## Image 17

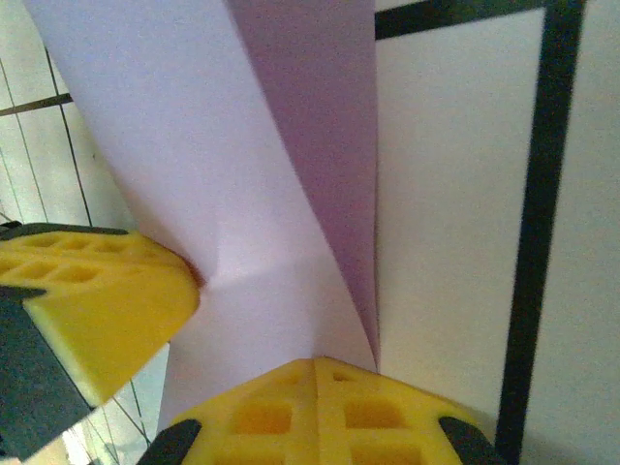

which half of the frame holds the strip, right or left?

Right

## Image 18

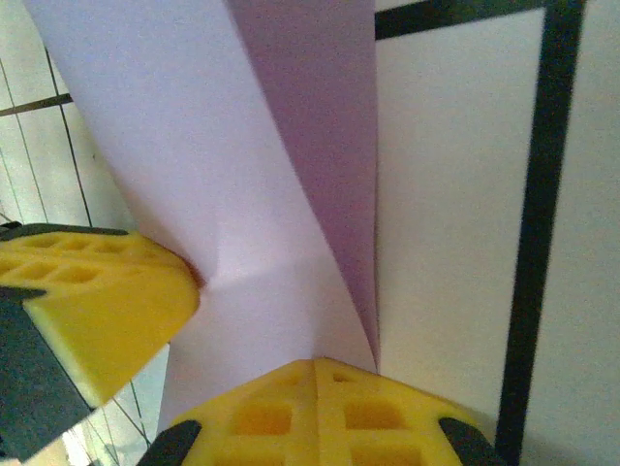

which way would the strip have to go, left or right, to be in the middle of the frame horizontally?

Left

